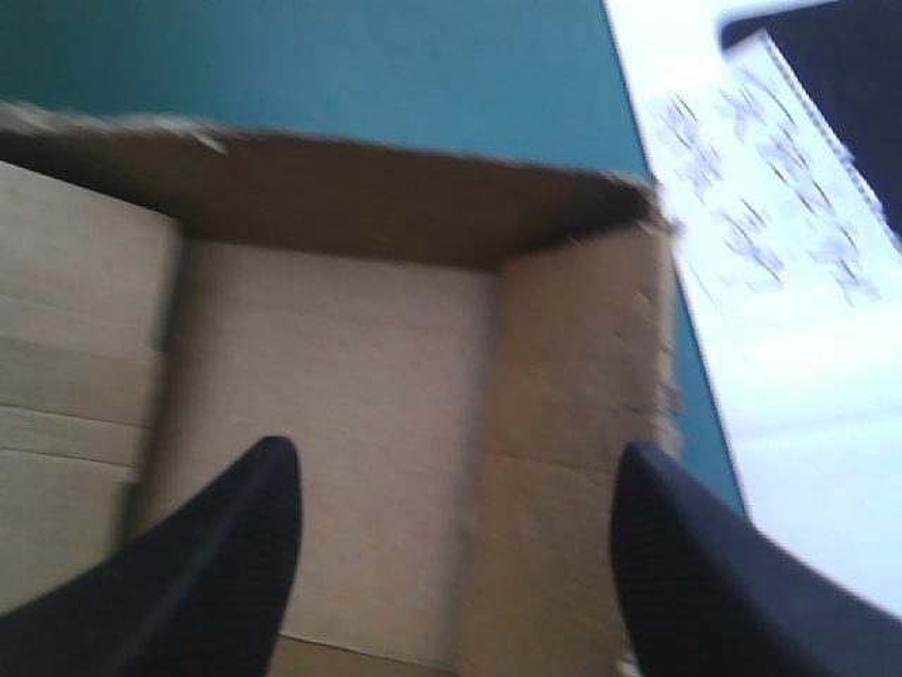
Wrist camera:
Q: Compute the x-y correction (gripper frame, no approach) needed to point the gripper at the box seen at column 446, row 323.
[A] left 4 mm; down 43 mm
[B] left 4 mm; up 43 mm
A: A
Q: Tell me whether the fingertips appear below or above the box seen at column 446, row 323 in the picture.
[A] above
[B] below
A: B
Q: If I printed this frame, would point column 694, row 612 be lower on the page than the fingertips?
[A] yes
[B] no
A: A
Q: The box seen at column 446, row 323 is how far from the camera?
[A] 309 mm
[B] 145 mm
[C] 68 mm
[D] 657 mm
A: A
